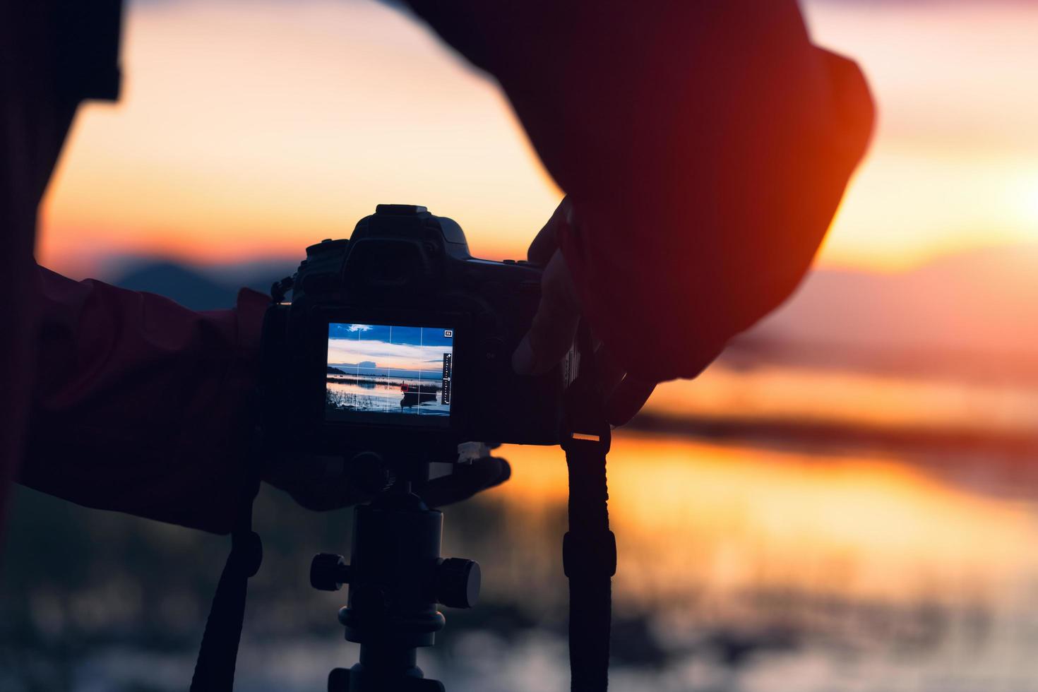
[request] How wide is the dslr camera seen at (404, 347), so I know how far to open the claw (centimetres)?
[reply] About 14.5 cm.
